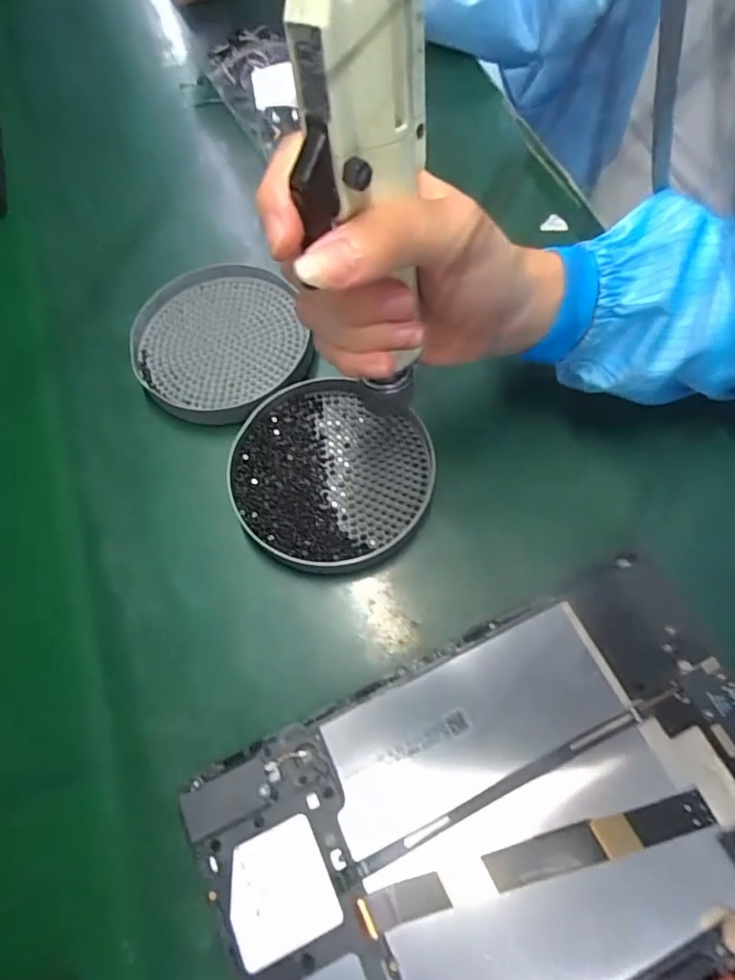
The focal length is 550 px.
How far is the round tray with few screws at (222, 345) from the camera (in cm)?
35.9
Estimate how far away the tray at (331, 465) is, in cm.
32.0
